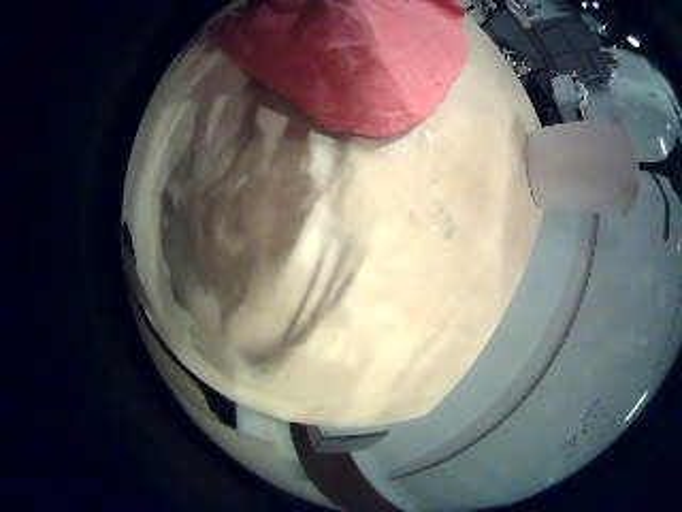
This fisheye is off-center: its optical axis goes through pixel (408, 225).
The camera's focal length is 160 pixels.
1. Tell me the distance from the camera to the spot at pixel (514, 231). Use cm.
Close to 24 centimetres.
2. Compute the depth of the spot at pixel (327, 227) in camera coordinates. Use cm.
The spot at pixel (327, 227) sits about 11 centimetres away.
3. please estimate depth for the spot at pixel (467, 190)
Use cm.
17 centimetres, roughly.
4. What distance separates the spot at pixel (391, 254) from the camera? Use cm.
Depth: 14 centimetres.
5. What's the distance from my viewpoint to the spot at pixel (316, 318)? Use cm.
11 centimetres.
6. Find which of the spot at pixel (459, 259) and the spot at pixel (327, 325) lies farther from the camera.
I think the spot at pixel (459, 259).
